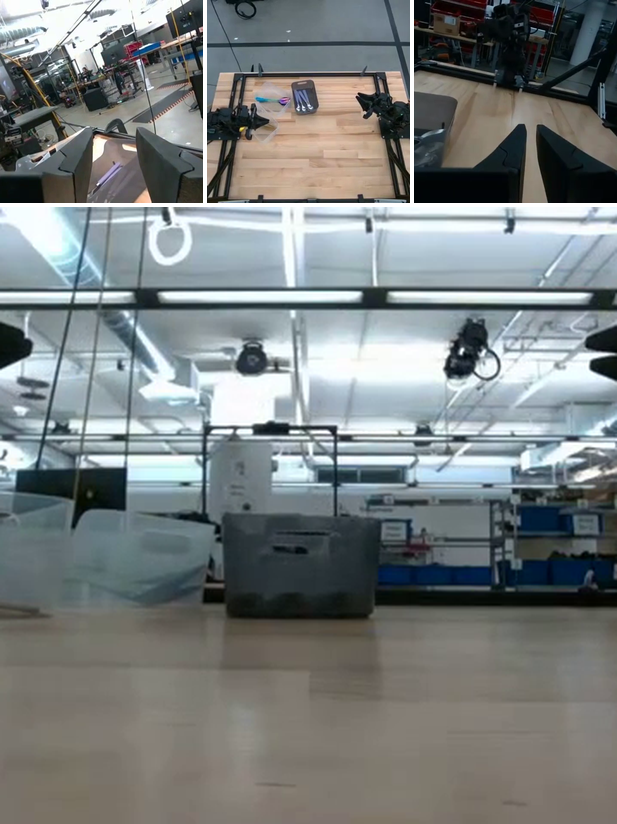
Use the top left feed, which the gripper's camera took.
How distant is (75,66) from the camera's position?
5.350 metres

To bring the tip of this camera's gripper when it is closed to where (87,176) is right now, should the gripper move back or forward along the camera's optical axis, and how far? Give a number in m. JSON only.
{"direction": "back", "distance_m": 0.029}

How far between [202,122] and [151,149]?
2.439m

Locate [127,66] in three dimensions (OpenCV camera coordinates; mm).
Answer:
(662, -893, 4644)

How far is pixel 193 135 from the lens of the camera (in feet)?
6.573

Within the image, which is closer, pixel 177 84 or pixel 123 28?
pixel 177 84

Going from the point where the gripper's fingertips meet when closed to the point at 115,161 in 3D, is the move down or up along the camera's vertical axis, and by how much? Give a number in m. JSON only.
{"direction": "down", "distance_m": 0.143}

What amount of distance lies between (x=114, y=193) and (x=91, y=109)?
14.742 feet

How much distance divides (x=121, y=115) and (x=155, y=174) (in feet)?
11.677

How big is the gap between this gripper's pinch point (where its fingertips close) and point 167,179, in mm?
44

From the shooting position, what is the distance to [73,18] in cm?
498.9

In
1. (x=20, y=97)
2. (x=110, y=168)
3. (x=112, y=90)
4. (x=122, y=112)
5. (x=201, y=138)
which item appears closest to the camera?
(x=110, y=168)

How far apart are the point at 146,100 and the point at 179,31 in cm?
163.0

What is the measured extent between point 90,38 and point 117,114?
2.775 metres

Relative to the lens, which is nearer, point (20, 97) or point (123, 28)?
point (20, 97)

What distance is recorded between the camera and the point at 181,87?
12.916 ft

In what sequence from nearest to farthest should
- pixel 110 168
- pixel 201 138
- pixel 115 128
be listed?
pixel 110 168 < pixel 115 128 < pixel 201 138

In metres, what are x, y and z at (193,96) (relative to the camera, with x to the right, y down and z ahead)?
(1.583, -0.082, 3.143)

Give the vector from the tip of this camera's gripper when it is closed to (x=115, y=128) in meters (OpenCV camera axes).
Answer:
(0.053, 0.100, 0.684)

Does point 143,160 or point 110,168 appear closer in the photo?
point 143,160

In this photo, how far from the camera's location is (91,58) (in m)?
5.402

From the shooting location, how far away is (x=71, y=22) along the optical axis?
5.011 m

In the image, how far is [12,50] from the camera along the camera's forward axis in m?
4.737

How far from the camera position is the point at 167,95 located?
378.5 centimetres

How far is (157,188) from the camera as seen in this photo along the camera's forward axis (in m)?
0.078

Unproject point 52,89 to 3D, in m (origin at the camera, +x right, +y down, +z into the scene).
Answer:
(-1.453, -0.357, 5.363)

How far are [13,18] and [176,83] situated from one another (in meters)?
4.068
